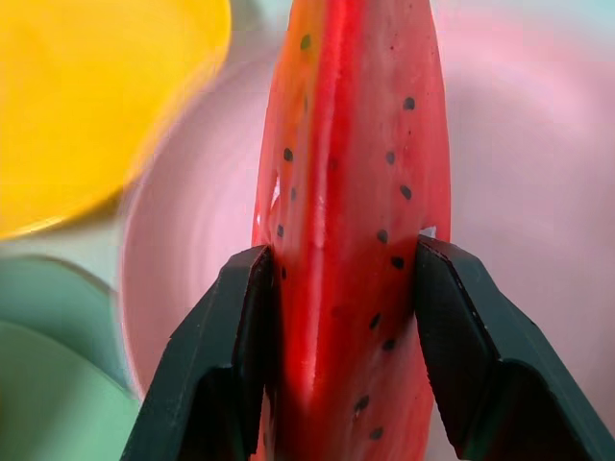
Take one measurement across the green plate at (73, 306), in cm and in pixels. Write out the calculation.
Actual size ≈ 3.0 cm
Edges: (55, 340), (90, 275)
Apparent size = sqrt((90 - 55)^2 + (340 - 275)^2) = 74 px
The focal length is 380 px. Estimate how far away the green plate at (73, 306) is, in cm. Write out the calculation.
Distance = focal length * actual size / apparent size = 380 * 3.0 / 74 = 15.4 cm
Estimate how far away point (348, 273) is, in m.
0.071
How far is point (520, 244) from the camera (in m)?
0.145
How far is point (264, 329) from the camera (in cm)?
8.0
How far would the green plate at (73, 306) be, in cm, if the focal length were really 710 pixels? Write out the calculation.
Distance = focal length * actual size / apparent size = 710 * 3.0 / 74 = 28.8 cm
